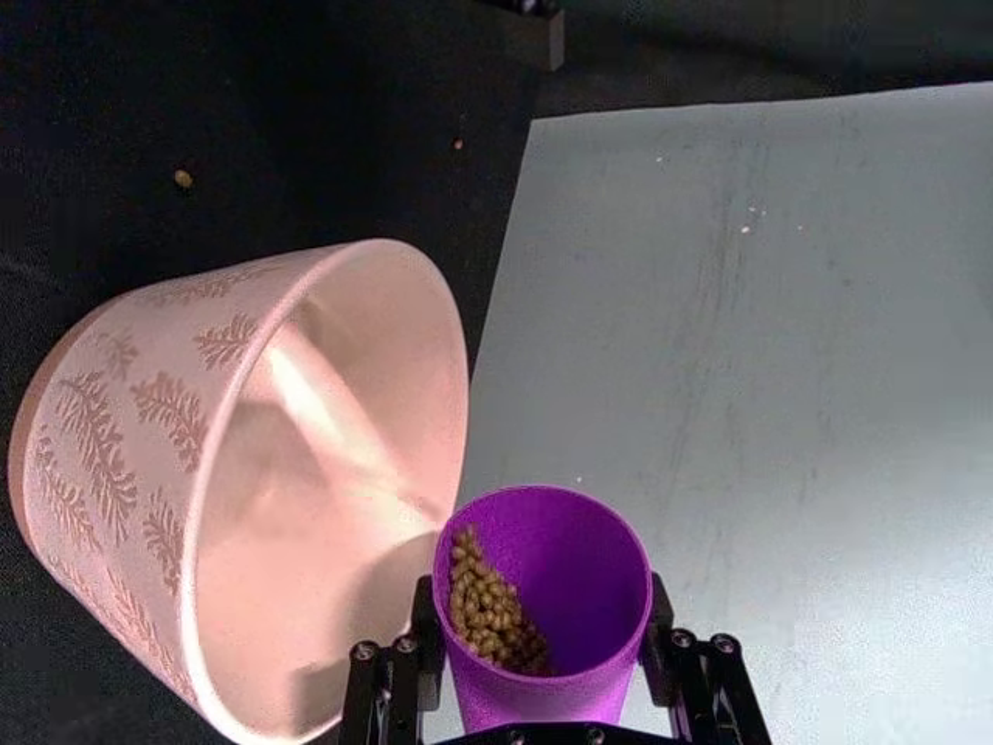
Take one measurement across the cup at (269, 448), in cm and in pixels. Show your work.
Physical span ≈ 12.1 cm
Endpoints: (110, 631), (431, 264)
Apparent span = √((431 - 110)² + (631 - 264)²) = 488 px
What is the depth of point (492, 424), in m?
0.750
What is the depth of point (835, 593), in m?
0.607
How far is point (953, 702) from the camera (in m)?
0.562
